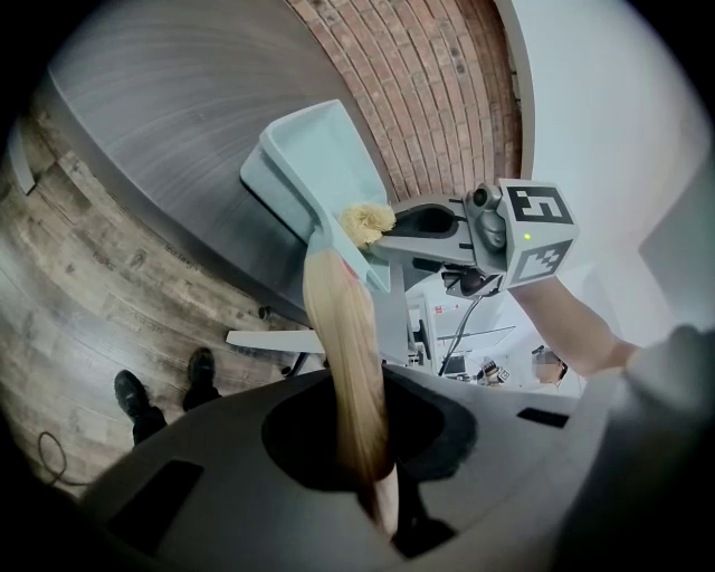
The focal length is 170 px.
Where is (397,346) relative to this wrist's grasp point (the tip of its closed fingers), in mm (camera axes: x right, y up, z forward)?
(62, -61, 180)

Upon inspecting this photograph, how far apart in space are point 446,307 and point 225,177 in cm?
157.6

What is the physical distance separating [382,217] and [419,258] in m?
0.05

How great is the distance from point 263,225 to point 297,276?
0.123 feet

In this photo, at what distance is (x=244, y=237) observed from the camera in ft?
0.24

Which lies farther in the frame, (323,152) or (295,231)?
(323,152)

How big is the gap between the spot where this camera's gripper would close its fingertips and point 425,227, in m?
0.15

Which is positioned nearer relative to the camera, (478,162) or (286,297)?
(286,297)

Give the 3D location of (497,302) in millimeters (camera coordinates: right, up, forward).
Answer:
(1315, -178, 1326)

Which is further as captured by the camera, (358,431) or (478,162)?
(478,162)

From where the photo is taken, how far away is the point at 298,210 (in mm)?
96

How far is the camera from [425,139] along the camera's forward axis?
1.856 ft

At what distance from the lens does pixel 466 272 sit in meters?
0.17

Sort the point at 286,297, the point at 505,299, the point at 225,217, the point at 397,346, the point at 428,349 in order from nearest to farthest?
the point at 225,217 → the point at 286,297 → the point at 397,346 → the point at 428,349 → the point at 505,299

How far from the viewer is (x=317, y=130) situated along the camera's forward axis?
0.16m

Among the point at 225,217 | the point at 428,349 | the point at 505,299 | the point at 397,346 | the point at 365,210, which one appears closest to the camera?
the point at 225,217

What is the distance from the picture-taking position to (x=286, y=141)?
110 millimetres

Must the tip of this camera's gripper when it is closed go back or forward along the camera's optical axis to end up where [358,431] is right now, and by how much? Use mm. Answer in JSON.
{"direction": "back", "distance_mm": 43}

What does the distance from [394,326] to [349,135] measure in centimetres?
31.9

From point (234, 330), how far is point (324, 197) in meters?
0.78

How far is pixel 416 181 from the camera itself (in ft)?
2.42

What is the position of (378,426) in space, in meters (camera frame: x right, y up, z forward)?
(0.010, -0.072, 0.069)

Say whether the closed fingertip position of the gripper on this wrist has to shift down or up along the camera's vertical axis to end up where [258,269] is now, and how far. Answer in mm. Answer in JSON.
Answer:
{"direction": "up", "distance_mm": 60}

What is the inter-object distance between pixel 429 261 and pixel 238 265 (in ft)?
0.49

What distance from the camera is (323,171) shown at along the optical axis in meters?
0.16

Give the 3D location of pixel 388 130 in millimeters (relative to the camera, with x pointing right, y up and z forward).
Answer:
(123, 640, 553)

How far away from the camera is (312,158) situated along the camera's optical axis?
144mm
